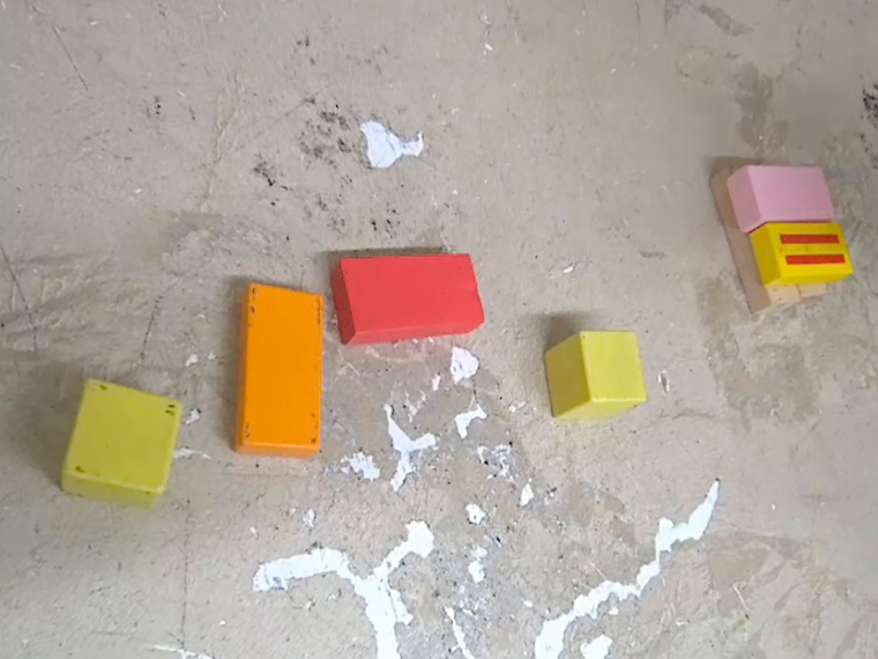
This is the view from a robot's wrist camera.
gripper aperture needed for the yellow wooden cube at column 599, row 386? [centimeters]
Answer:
About 4.1 cm.
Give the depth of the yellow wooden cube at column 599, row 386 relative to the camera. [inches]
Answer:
About 12.8 in.
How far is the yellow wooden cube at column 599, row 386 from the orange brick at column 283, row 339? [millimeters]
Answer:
About 130 mm.
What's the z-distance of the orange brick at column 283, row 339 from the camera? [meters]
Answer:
About 0.287 m.
